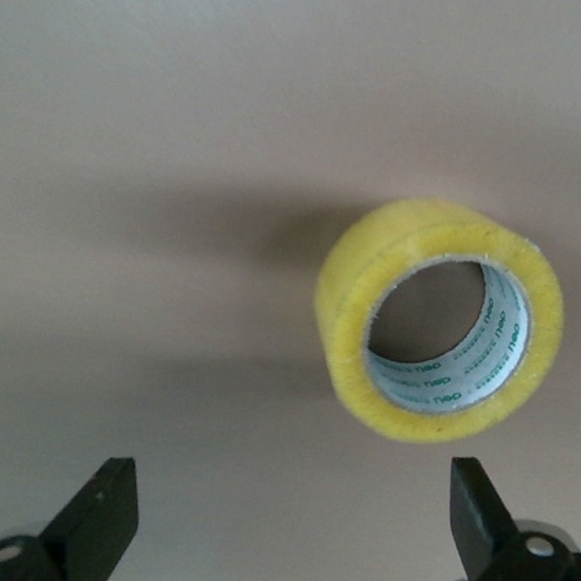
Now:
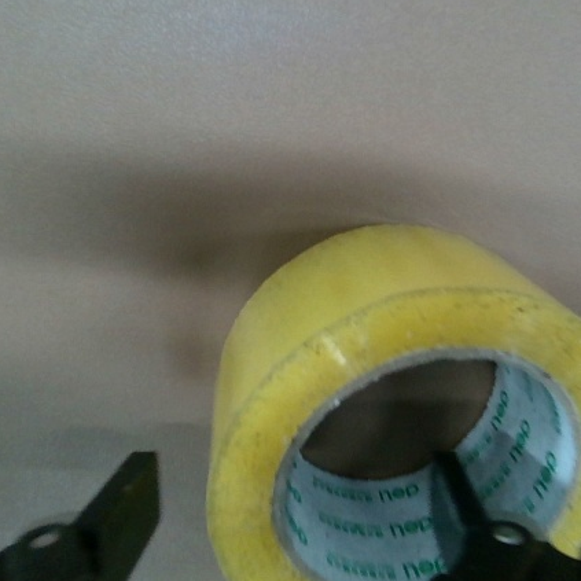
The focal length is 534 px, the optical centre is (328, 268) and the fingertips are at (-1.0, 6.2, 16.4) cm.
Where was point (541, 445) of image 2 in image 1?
[511, 321]
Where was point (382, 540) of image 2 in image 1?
[420, 388]
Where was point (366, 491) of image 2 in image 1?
[408, 367]
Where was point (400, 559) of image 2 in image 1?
[432, 396]
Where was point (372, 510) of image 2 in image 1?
[413, 376]
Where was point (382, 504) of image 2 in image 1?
[418, 373]
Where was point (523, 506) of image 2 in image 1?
[503, 359]
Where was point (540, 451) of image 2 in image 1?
[510, 324]
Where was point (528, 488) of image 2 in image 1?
[505, 348]
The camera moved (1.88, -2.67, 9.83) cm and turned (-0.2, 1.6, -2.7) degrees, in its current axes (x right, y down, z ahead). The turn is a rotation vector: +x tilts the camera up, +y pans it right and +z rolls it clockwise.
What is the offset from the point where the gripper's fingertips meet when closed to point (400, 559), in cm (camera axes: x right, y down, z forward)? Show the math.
Match in image 1: (432, 396)
Lens distortion: small
Without the rotation = (432, 396) rotated by (0.2, -1.6, 2.7) degrees = (410, 398)
Disparity in y = 398 - 559 = -161 px
Pixels from centre = 398 - 268 = 130 px
Depth = (focal length * move down - pixels from centre * move ahead) / disparity = (534 * (-2.67) - 130 * 9.83) / (-161) = (-1425.78 - 1277.9) / (-161) = -2703.68 / (-161) = 16.8 cm
Right of the camera = (x - centre x) * depth / focal length = (400 - 328) * 16.8 / 534 = 2.3 cm
Down from the camera = (y - centre y) * depth / focal length = (559 - 268) * 16.8 / 534 = 9.2 cm
From the fingertips = (right, down, depth) - fingertips = (2.3, 9.2, 16.8) - (-1.0, 6.2, 16.4) = (3.3, 3.0, 0.4) cm
Between the fingers? no
